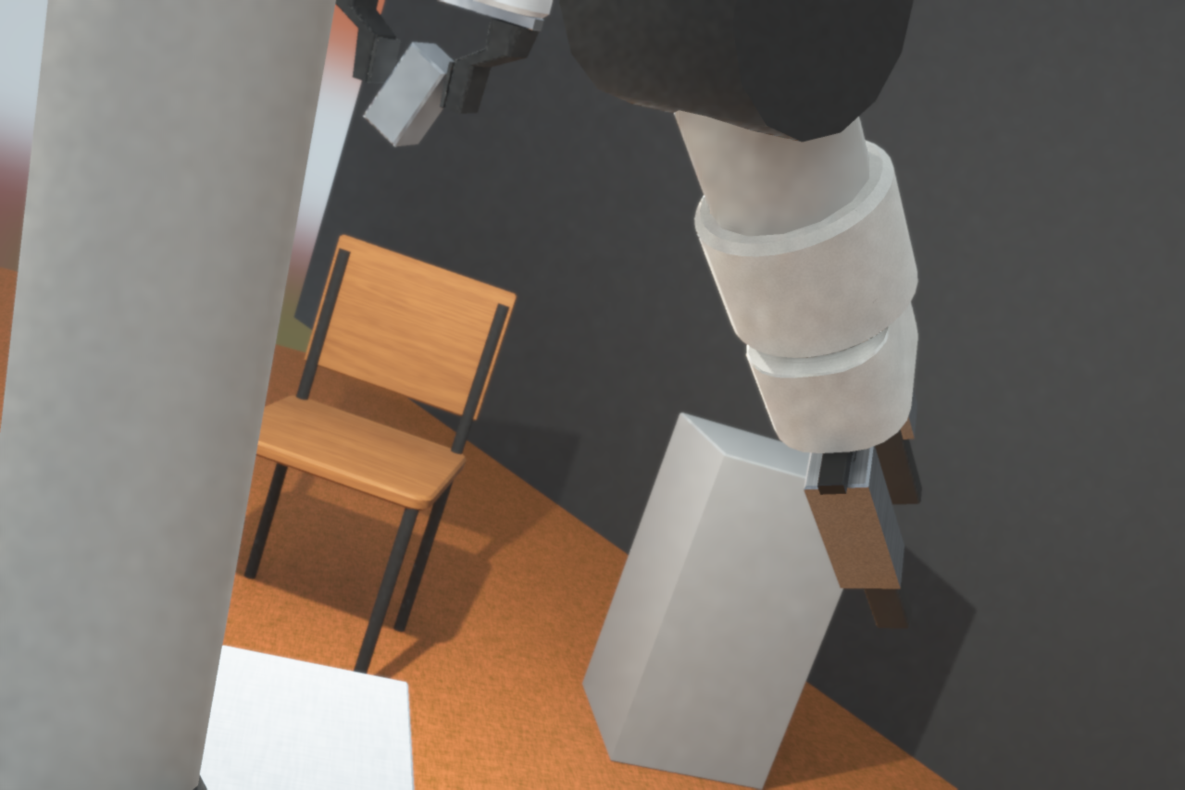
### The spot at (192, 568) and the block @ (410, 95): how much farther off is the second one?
The block @ (410, 95) is 0.30 metres farther back.

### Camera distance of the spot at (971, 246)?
The camera is 2.82 metres from the spot at (971, 246).

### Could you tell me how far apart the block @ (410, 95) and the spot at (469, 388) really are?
approx 1.85 metres

